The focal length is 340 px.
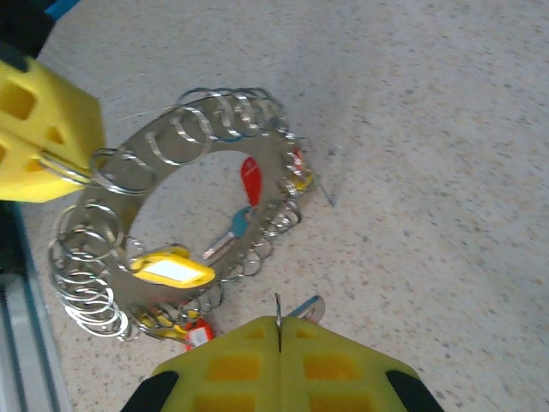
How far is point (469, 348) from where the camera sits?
0.185 m

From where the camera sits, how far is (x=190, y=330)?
231 millimetres

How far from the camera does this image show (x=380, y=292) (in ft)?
0.691

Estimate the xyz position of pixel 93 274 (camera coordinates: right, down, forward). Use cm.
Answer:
(-7.5, 2.7, 13.7)

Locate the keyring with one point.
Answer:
(206,128)

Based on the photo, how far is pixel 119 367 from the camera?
25.4 cm

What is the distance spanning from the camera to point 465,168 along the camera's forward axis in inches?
8.60

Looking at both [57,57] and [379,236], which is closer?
[379,236]

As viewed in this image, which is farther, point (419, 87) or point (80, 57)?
point (80, 57)

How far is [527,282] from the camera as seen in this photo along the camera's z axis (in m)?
0.186

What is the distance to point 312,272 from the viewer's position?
0.753ft

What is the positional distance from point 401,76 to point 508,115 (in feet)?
0.259

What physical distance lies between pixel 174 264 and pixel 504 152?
0.212 m

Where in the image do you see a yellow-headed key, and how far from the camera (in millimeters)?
[171,269], 149 millimeters

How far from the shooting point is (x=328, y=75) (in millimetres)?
281

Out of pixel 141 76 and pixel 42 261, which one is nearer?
pixel 42 261

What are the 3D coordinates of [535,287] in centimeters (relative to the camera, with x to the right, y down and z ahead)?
(14.4, 4.4, 18.4)

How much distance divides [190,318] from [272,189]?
0.340 feet

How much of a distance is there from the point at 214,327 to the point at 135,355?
6.9cm
